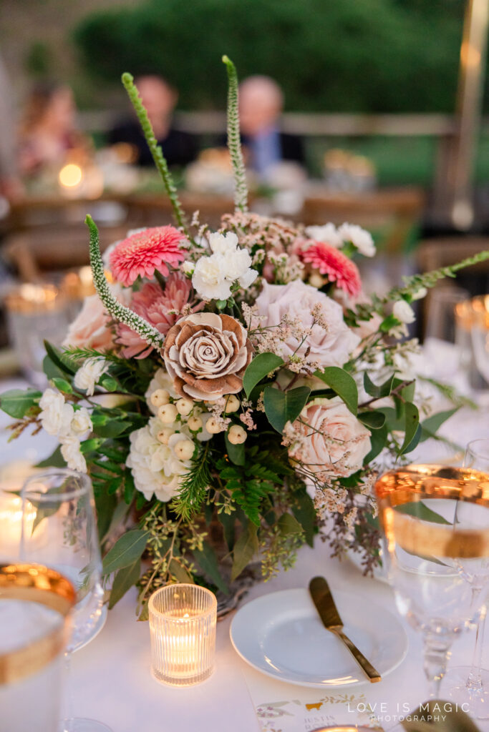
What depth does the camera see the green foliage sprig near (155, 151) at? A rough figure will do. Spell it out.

ninety-four centimetres

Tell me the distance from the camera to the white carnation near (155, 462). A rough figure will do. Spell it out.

eighty-seven centimetres

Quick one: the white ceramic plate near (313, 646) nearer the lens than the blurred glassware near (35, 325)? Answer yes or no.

yes

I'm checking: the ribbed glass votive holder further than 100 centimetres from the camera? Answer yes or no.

no

